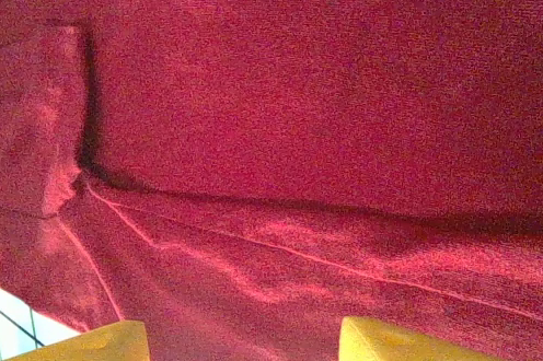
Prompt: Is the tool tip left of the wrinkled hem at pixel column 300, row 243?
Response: Yes

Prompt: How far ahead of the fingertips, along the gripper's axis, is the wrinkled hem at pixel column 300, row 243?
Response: About 2.7 in

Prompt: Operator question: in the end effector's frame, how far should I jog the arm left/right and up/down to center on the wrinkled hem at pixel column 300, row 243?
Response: 0.9 in to the right, then 0.8 in down

